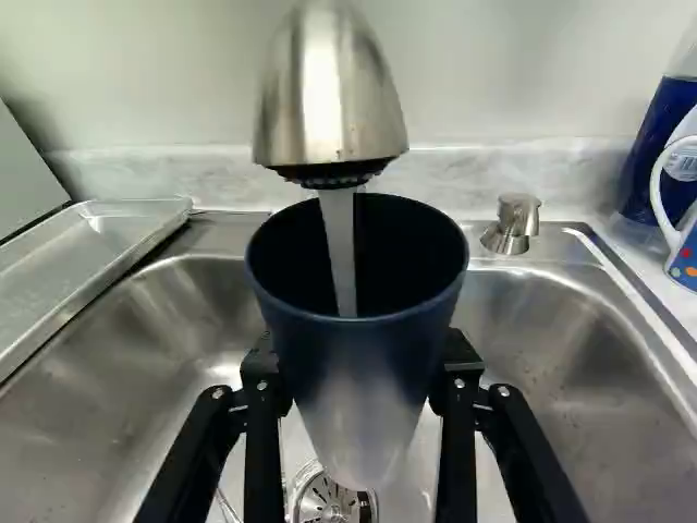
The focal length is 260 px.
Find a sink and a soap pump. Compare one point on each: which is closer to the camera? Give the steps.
Sink: at (141, 361), depth: about 32.0 cm
Soap pump: at (511, 222), depth: about 28.3 cm
Comparison: 28.3 < 32.0
Closer: soap pump
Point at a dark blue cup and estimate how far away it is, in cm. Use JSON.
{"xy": [355, 344], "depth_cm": 7.2}
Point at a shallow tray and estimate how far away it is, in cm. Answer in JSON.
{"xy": [82, 255], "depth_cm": 35.1}
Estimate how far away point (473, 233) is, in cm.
33.1
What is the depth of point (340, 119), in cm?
7.4
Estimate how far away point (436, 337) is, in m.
0.08
